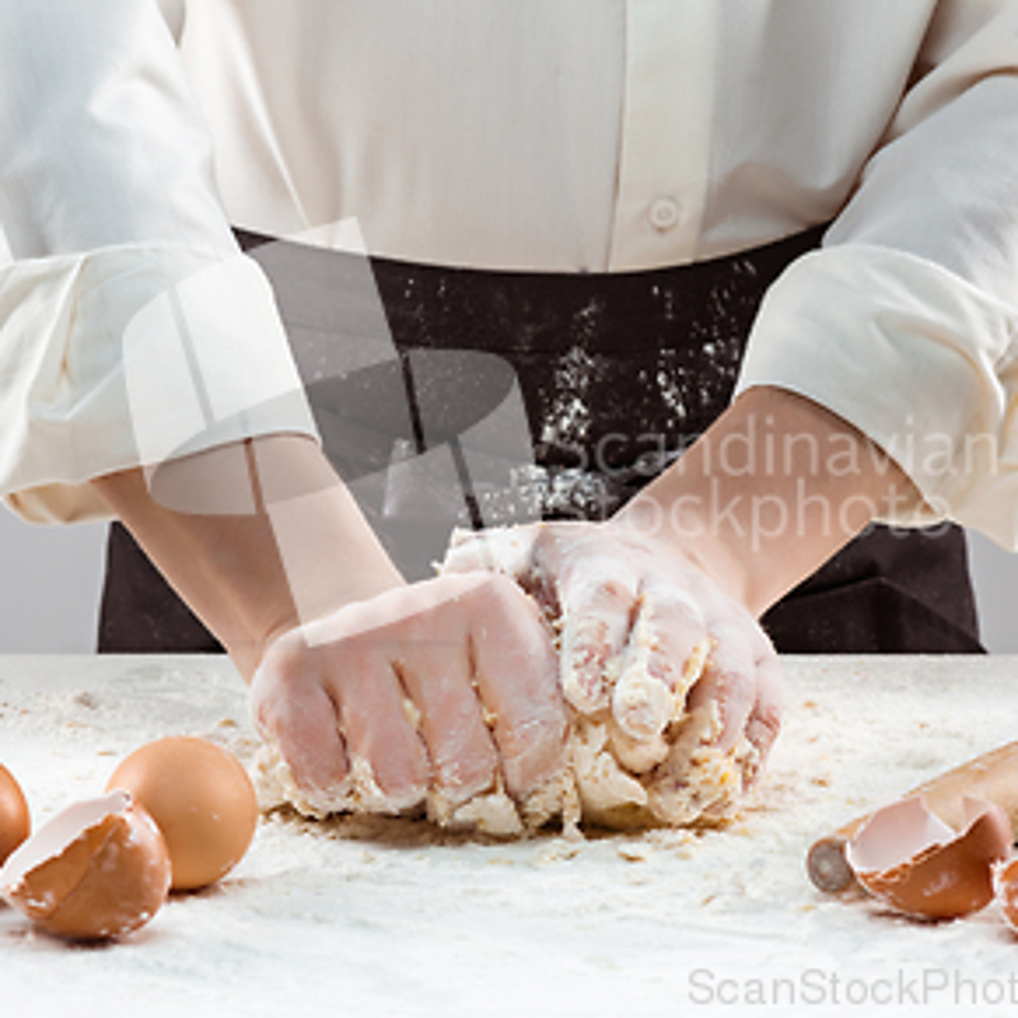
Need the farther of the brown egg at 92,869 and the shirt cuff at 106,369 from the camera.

the shirt cuff

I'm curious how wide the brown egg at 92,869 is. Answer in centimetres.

4.0 cm

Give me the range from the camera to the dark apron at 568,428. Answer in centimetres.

111.8 cm

